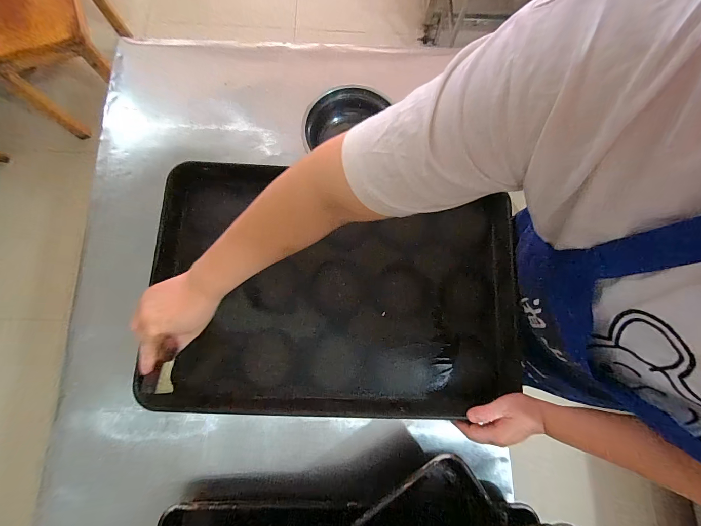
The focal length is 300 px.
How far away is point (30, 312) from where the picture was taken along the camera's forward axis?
5.401 feet

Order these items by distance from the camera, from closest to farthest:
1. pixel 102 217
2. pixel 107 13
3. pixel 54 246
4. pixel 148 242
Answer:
pixel 102 217, pixel 148 242, pixel 107 13, pixel 54 246

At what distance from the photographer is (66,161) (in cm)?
162.2

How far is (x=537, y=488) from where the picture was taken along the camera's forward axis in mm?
1499

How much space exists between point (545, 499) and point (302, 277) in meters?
1.824

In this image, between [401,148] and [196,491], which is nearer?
[401,148]

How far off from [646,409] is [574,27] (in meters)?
0.270

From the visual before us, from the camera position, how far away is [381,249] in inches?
20.88

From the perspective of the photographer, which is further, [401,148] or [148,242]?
[148,242]

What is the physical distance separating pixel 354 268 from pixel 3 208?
2.081 m

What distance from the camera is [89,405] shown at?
1.836 feet

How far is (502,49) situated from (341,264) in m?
0.389

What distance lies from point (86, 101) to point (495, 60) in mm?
2240

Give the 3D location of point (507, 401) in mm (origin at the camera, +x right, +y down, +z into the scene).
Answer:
(237, 208, 448)

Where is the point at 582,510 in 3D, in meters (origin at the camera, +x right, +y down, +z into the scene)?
(1.118, 1.191, 1.430)

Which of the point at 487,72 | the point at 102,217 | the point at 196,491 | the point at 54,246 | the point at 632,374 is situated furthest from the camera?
the point at 54,246

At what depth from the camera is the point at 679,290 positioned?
17.5cm

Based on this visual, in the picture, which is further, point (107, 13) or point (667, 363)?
point (107, 13)

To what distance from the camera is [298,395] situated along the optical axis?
484 millimetres

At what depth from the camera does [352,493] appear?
49.8 centimetres

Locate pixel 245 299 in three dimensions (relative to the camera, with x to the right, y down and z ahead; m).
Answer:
(-0.175, 0.061, 0.494)

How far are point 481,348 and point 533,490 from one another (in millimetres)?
1568

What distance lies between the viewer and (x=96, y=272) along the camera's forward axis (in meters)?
0.626
